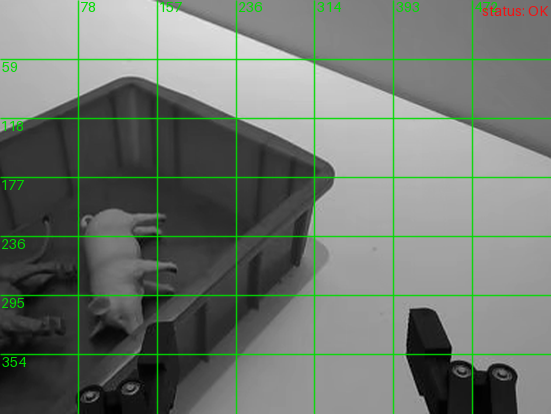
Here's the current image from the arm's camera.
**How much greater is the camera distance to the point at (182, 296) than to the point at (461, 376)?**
0.11 metres

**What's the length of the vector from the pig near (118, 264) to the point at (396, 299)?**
0.18 metres

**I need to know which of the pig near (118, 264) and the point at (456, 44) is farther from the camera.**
The point at (456, 44)

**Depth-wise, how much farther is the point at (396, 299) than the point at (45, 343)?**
0.05 metres

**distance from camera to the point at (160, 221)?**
0.37 metres

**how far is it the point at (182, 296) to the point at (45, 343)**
0.11 metres

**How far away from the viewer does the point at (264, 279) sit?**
0.34 metres

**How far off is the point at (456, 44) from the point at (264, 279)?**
0.33 metres

